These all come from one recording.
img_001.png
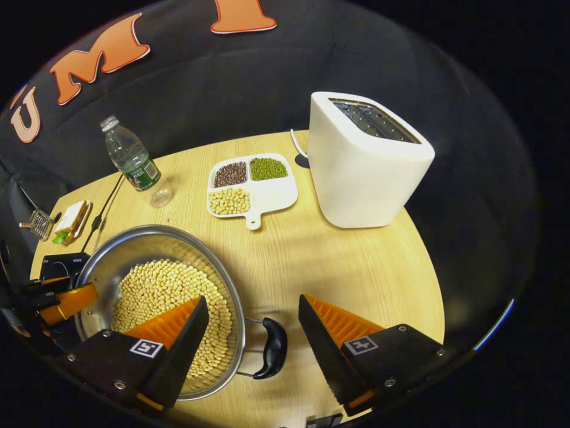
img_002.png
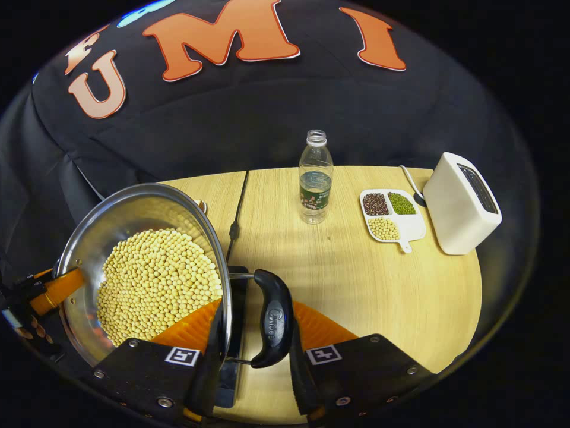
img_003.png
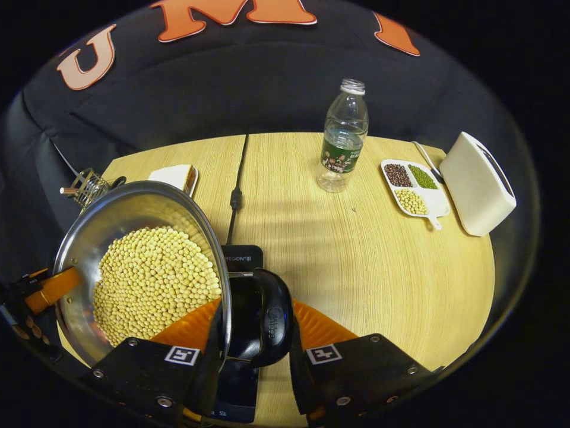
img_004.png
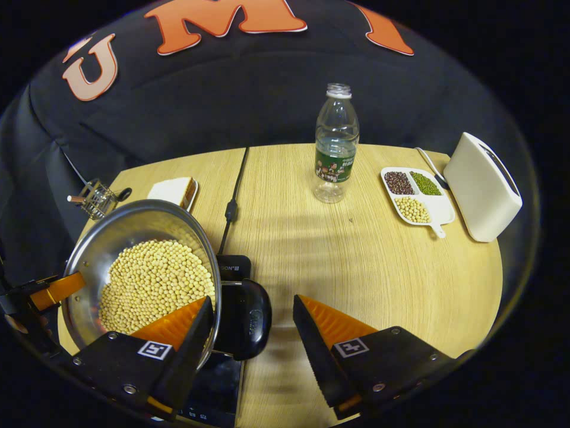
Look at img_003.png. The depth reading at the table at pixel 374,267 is 0.291 metres.
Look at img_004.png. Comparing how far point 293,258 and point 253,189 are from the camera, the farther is point 253,189.
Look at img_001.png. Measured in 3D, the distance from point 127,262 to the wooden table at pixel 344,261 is 0.337 metres.
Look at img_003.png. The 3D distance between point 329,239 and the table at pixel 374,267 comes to 0.096 metres.
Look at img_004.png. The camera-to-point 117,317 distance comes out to 0.147 metres.
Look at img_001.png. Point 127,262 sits 0.231 metres from the camera.
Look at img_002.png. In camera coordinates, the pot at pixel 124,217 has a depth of 0.193 metres.
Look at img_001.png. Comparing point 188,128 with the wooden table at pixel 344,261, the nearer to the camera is the wooden table at pixel 344,261.
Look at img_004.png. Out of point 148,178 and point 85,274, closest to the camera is point 85,274.
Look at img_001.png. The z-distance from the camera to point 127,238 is 0.218 metres.
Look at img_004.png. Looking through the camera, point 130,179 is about 0.536 metres away.
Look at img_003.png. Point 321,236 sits 0.331 metres from the camera.
